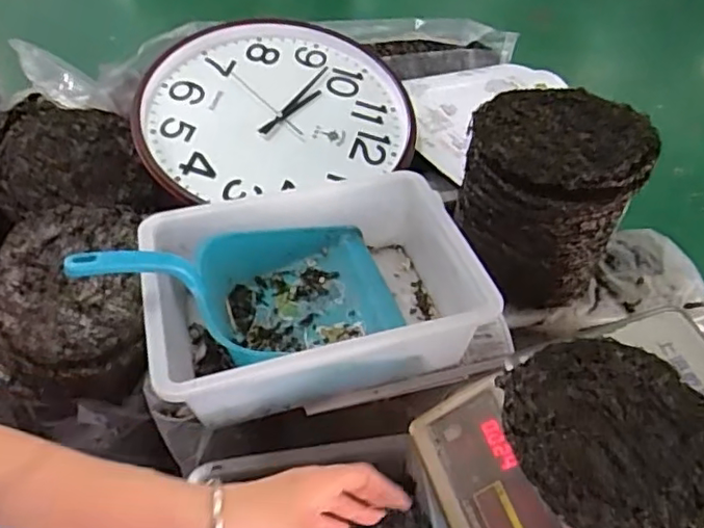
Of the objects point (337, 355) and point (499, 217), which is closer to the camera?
point (337, 355)

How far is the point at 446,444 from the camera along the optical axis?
641 millimetres

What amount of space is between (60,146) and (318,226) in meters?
0.401

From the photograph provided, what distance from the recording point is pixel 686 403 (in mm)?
571

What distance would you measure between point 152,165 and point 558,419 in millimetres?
655

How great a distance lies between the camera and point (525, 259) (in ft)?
2.443

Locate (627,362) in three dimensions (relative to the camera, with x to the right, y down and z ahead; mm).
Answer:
(268, 96, 593)

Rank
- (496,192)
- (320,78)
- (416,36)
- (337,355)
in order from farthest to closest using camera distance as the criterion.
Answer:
(416,36), (320,78), (496,192), (337,355)

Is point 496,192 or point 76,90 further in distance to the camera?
point 76,90

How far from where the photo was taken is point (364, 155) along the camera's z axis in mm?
967

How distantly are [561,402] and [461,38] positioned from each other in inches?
36.14

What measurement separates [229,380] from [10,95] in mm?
802

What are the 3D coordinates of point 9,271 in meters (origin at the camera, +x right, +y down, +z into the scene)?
(-0.401, 0.009, 0.767)

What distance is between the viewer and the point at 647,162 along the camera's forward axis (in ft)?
2.240

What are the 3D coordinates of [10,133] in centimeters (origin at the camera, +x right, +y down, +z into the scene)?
(-49.2, -18.9, 94.4)

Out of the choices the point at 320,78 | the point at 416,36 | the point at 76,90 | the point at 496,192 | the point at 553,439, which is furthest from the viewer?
the point at 416,36

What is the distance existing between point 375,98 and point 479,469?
63.3 centimetres

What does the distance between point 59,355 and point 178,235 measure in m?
0.188

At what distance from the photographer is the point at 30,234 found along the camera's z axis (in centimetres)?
78.8

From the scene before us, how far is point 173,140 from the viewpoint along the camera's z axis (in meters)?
0.948

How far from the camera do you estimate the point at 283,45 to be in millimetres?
1068

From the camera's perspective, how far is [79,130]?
940 millimetres

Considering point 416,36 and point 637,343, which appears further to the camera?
point 416,36
